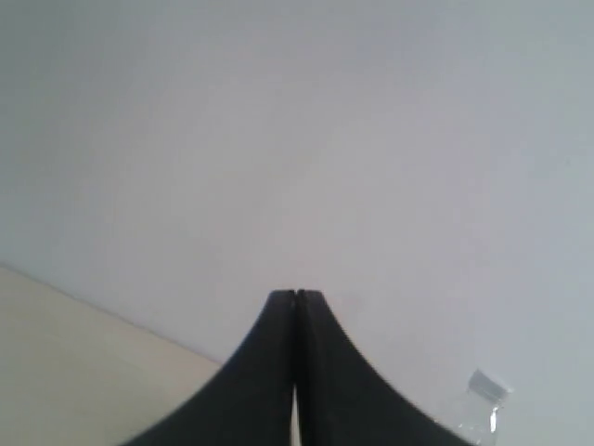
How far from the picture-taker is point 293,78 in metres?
0.641

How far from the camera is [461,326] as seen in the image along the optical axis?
0.745 meters

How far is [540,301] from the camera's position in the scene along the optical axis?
0.748 meters

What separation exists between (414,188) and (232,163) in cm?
27.2

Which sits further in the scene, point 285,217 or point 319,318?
point 285,217

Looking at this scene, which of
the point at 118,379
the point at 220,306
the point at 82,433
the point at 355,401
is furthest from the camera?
the point at 220,306

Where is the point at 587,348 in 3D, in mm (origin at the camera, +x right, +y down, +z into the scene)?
(497, 248, 783)

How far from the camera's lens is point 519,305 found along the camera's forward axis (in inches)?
29.38

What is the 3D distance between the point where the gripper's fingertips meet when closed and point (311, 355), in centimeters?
3.4

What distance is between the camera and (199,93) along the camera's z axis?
63.1cm

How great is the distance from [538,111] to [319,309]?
2.303 feet

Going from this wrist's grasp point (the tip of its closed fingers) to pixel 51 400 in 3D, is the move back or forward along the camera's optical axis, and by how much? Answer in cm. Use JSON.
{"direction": "forward", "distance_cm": 34.1}

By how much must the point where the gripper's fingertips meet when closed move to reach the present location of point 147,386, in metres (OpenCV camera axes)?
(-0.180, 0.190, 0.438)

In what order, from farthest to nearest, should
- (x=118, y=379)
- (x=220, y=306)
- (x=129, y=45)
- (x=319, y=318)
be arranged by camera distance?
1. (x=220, y=306)
2. (x=129, y=45)
3. (x=118, y=379)
4. (x=319, y=318)

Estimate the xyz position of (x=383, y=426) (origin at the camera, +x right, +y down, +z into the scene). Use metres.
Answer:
(0.012, 0.030, 0.063)

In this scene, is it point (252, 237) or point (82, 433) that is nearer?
point (82, 433)

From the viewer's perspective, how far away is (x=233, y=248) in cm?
67.1

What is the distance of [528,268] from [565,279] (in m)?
0.068

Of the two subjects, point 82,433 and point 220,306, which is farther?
point 220,306

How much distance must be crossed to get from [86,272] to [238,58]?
37.2 centimetres

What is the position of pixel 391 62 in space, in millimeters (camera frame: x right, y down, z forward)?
(136, -198, 649)

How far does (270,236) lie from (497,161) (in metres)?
0.359

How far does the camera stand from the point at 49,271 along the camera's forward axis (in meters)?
0.653

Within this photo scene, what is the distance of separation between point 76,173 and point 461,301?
609mm

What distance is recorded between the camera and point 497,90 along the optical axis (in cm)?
67.4

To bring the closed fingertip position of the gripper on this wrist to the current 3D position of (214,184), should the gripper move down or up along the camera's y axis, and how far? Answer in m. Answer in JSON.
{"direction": "up", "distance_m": 0.058}

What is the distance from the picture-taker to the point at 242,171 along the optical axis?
0.656m
